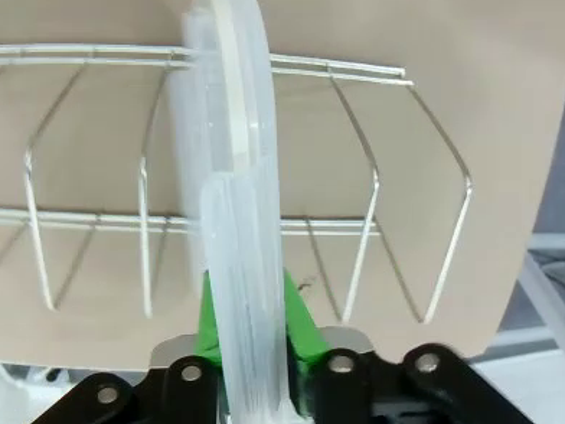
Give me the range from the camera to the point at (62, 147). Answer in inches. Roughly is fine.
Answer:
The depth of the point at (62, 147) is 10 inches.
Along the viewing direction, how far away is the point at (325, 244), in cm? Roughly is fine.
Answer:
Looking through the camera, the point at (325, 244) is about 27 centimeters away.
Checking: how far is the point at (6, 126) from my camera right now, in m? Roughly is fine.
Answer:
From the viewpoint of this photo, the point at (6, 126) is 0.24 meters away.
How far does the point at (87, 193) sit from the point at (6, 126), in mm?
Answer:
The vector from the point at (6, 126) to the point at (87, 193) has a length of 56 millimeters.
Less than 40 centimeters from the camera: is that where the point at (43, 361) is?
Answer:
Yes.
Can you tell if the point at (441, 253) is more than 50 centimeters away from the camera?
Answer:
No.
